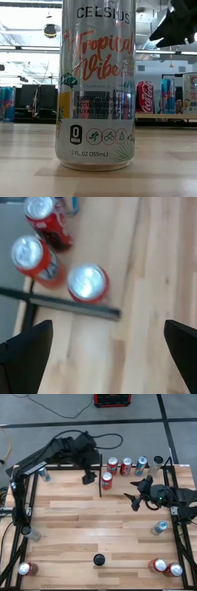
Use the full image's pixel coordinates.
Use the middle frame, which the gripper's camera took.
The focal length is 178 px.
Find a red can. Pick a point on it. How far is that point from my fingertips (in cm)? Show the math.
Where the fingertips would meet: pixel (108, 328), depth: about 11.0 cm
Red can: pixel (87, 283), depth: about 26.2 cm
Forward = object depth - fingertip depth = 26.2 - 11.0 = 15.2 cm
Right of the fingertips: about -1.8 cm
Down from the fingertips: about -4.0 cm
Total distance = sqrt(forward^2 + right^2 + down^2) = sqrt(15.2^2 + (-1.8)^2 + (-4.0)^2) = 15.8 cm
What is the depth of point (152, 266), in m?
0.424
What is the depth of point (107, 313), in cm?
37.1
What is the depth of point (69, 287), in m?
0.271
